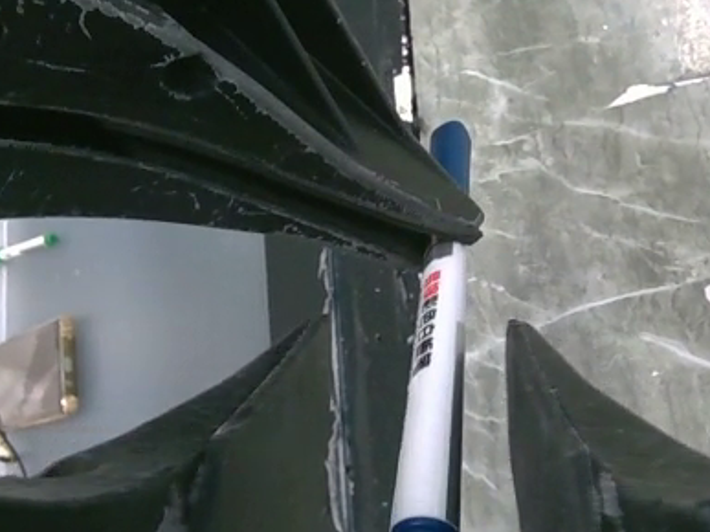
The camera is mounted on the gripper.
> Find the distance between the surface at (644, 279) and the camera. Answer in cm. Round it.
28 cm
> Find the distance between the surface at (421, 498) and the camera. Answer in cm. Round it.
11 cm
> Find the distance between the surface at (167, 510) and the camera. Answer in cm. Round it.
7 cm
> Find the distance between the surface at (355, 76) and the camera. Answer in cm. Round it.
17 cm
> Find the distance between the surface at (177, 459) and the camera. Answer in cm. Round it.
8 cm
> Find the distance between the surface at (633, 393) and the camera. Answer in cm. Round it.
28 cm
> Compute the norm of the vector from the surface at (355, 76) to the surface at (644, 279). Answer in cm. Round it.
16 cm
